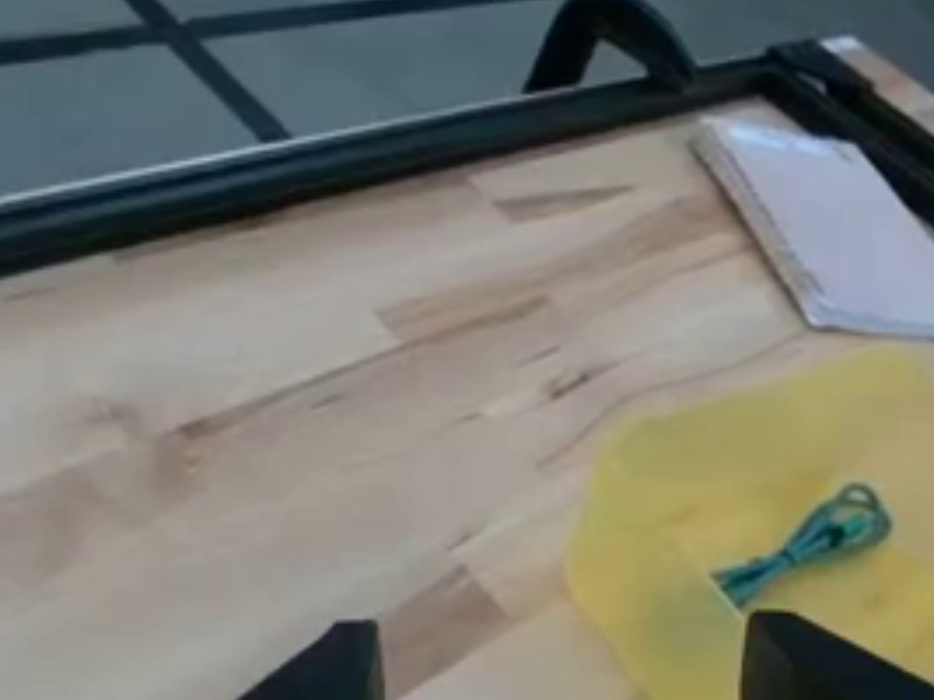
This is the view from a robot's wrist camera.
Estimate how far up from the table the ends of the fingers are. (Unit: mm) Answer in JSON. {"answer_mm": 229}
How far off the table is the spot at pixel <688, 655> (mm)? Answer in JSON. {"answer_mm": 37}
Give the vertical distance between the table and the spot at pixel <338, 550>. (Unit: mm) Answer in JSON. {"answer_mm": 0}
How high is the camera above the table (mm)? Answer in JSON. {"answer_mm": 314}
